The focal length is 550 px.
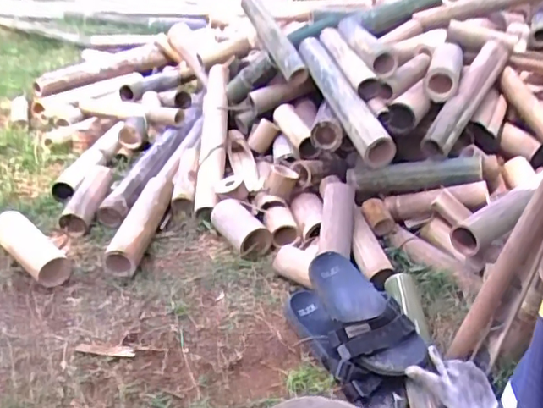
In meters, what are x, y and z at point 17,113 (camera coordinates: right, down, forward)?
(-0.901, -0.319, 1.971)

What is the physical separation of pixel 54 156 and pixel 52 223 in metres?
0.388

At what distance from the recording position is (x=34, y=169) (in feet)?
5.043

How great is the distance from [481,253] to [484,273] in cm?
3.8

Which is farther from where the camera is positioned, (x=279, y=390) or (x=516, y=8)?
(x=516, y=8)

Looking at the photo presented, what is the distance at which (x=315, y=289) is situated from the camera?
1002 mm

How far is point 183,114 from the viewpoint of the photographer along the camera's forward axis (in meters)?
1.614

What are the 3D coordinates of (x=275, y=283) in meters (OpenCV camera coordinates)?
(0.007, 0.157, 1.084)

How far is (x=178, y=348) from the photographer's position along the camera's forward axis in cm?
91.1

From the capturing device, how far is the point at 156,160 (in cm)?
147.1

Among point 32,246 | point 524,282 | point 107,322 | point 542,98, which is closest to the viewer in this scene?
point 524,282

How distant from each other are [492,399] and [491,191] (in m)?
0.546

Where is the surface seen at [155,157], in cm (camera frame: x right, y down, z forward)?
(-30.9, -12.2, 147.3)

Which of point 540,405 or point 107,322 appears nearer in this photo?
point 540,405

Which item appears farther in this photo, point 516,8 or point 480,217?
point 516,8

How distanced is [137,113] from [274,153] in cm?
57.9

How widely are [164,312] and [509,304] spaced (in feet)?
1.884

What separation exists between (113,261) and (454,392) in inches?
25.80

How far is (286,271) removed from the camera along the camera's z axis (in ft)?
3.611

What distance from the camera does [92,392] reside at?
84.4cm

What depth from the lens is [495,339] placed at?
853 millimetres

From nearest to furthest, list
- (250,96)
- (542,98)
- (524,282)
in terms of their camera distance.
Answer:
(524,282) < (542,98) < (250,96)

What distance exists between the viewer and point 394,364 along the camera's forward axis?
87.7 centimetres
